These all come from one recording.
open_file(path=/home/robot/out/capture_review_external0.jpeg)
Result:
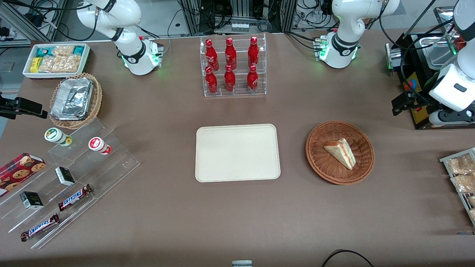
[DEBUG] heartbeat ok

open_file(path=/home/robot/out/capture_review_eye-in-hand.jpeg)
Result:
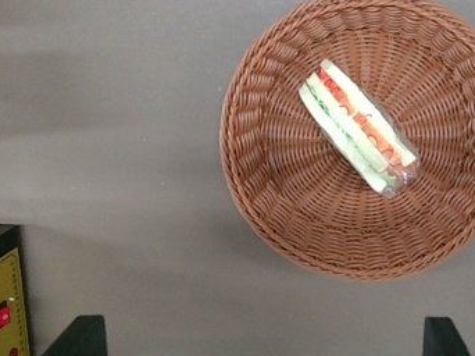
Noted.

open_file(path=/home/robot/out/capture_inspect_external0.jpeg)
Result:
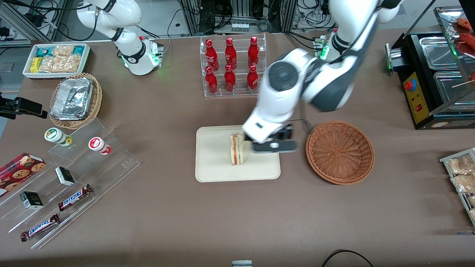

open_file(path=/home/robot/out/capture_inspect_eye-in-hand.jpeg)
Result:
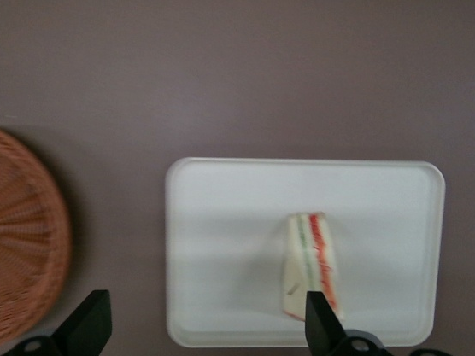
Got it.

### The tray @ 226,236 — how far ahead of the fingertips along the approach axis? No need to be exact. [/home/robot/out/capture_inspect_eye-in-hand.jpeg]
Looks like 28 centimeters.

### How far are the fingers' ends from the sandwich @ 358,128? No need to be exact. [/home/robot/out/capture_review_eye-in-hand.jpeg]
The fingertips are 33 centimeters from the sandwich @ 358,128.

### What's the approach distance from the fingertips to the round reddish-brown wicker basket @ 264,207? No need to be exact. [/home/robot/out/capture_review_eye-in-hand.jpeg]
The round reddish-brown wicker basket @ 264,207: 39 centimeters.

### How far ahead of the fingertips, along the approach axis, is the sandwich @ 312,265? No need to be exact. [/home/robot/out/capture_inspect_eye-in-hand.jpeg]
Close to 24 centimeters.

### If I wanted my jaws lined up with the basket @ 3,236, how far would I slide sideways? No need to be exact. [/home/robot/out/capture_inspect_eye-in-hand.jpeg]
Should be 29 centimeters left.

